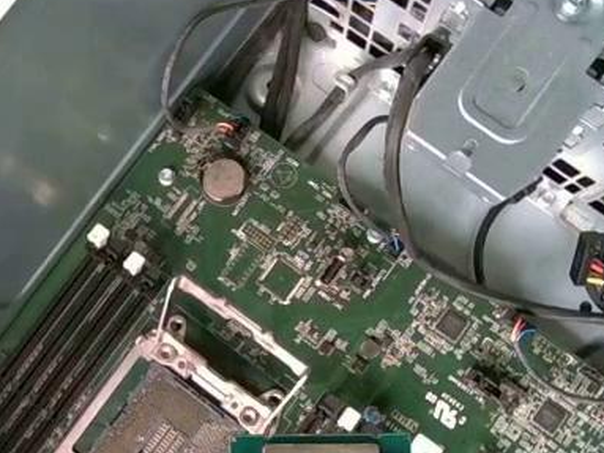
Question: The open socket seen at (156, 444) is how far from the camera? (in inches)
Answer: Close to 10.7 inches.

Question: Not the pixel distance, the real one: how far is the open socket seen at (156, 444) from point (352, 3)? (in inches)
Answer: Estimated: 8.4 inches.

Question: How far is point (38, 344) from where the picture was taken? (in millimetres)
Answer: About 281 millimetres from the camera.

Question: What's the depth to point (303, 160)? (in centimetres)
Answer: About 31.1 centimetres from the camera.

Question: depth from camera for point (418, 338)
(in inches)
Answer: That's 11.1 inches.

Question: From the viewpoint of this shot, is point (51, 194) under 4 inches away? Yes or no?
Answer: no

